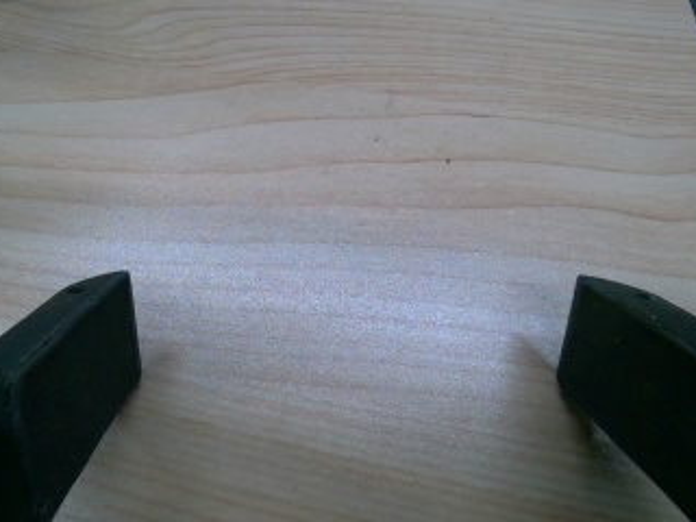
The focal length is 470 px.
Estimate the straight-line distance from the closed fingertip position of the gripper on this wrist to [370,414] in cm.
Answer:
3.4

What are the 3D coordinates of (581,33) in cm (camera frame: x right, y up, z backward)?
(9.5, 9.3, -20.1)

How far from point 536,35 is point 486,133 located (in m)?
0.061

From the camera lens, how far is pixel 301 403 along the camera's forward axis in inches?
4.73

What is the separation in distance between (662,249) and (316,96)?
125 mm

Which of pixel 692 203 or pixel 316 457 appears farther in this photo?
pixel 692 203

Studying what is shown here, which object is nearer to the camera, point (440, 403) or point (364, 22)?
point (440, 403)

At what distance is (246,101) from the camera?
175 millimetres

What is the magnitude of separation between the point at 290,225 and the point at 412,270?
40mm

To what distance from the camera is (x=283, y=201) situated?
0.502 feet

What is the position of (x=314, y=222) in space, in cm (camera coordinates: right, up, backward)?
(-1.1, 1.2, -14.9)

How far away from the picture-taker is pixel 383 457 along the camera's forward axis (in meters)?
0.115

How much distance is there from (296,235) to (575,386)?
8.4cm

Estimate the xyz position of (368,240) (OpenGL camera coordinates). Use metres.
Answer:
(0.006, 0.006, -0.147)

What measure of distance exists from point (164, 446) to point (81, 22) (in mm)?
182

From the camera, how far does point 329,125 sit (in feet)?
0.563

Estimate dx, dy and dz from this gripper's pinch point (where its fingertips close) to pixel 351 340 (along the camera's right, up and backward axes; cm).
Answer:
(0.2, -1.5, -1.7)

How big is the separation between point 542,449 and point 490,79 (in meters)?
0.135

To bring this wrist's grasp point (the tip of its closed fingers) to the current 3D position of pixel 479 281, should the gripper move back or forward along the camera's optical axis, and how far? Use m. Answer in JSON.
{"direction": "forward", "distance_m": 0.030}

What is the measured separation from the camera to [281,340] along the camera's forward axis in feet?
0.421

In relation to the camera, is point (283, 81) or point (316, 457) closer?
point (316, 457)

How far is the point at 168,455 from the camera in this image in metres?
0.110

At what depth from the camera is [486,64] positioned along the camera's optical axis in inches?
7.53

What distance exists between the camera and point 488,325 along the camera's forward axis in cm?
13.5

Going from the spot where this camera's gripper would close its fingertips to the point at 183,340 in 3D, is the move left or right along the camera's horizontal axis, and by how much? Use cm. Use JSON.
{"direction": "left", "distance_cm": 4.3}
